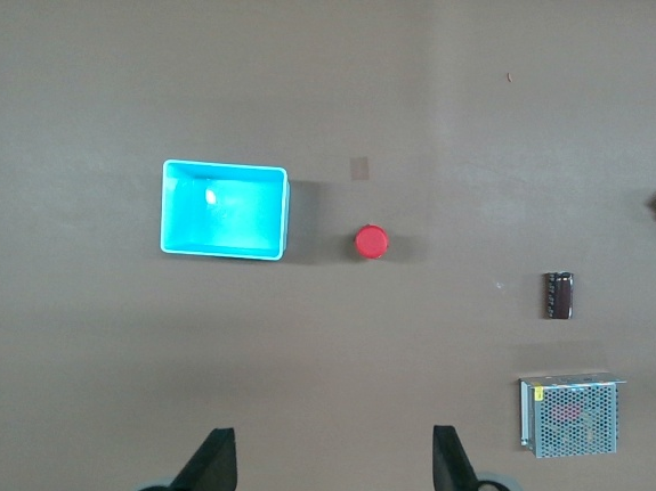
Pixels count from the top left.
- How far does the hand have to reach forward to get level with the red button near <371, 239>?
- Roughly 14.2in ahead of the tips.
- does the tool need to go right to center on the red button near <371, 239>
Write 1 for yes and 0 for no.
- 1
